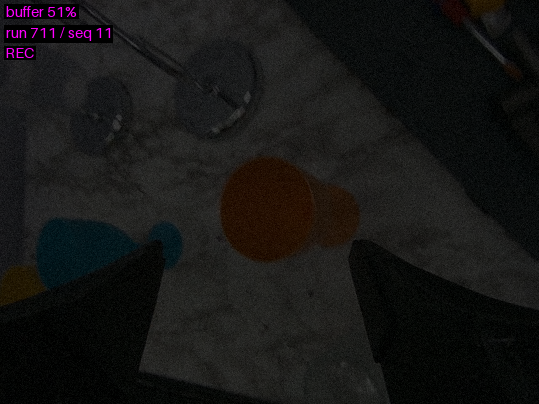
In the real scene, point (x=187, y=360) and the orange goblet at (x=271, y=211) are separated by 31 cm, point to point.
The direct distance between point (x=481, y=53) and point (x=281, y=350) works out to 39 cm.
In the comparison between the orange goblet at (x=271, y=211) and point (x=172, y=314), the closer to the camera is the orange goblet at (x=271, y=211).
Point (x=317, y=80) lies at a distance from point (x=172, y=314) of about 40 cm.
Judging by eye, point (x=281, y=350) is 42 cm from the camera.
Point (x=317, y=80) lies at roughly 42 cm from the camera.
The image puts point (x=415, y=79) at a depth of 32 cm.
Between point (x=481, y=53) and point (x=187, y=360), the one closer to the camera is point (x=481, y=53).
